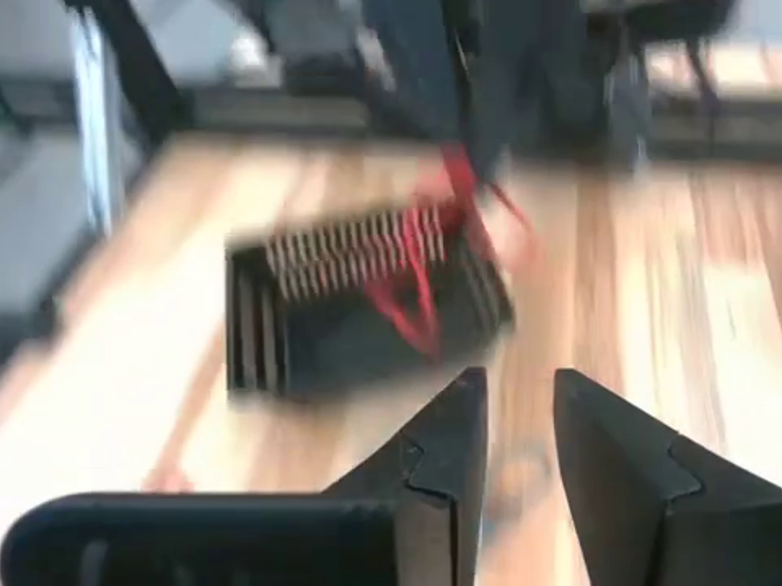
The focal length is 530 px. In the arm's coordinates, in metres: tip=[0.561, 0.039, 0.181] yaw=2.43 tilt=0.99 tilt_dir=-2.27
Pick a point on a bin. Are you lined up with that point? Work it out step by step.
Bin: pixel (276, 327)
Spot straight below the gripper: (500, 560)
Offset right in the image: about -0.137 m
Offset up in the image: about 0.129 m
Image right, in the arm's axes = (cos(yaw), sin(yaw)) = (cos(2.43), sin(2.43)) = (-0.757, 0.653)
Image up, in the arm's axes = (-sin(yaw), cos(yaw)) = (-0.653, -0.757)
Move = offset right * image right + offset up * image up = -0.137 * (-0.757, 0.653) + 0.129 * (-0.653, -0.757) = (0.019, -0.187) m
New position = tip + move = (0.561, 0.039) + (0.019, -0.187) = (0.580, -0.148) m
Distance to move = sqrt(0.019^2 + (-0.187)^2) = 0.188 m
Lined up (within 0.02 m)? 0.188 >= 0.02, so no
